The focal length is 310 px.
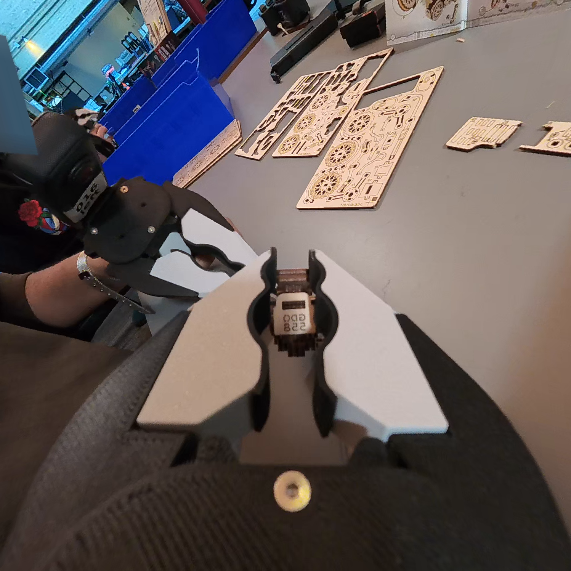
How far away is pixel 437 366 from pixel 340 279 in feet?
0.14

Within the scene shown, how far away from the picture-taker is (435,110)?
10.01 inches

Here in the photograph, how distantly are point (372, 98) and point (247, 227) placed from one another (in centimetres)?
19.6

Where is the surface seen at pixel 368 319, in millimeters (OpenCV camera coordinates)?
(25, 10, 91)

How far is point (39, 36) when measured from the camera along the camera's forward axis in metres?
4.79

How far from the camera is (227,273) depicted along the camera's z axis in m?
0.24

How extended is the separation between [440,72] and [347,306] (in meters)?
0.29

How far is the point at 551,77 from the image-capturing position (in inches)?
7.89

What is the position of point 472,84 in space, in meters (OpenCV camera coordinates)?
(0.153, -0.165, 0.242)

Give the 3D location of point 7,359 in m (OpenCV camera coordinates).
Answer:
(-0.252, 0.067, 0.288)

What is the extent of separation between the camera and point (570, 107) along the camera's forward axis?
18.2cm

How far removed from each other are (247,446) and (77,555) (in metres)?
0.17

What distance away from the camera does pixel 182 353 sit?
8.1cm

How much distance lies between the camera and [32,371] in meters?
0.29

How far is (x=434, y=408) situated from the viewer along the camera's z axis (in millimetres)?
66

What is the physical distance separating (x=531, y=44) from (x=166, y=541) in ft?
1.16

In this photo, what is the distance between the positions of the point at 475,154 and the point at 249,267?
19.1 cm

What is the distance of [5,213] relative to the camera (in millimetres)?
934
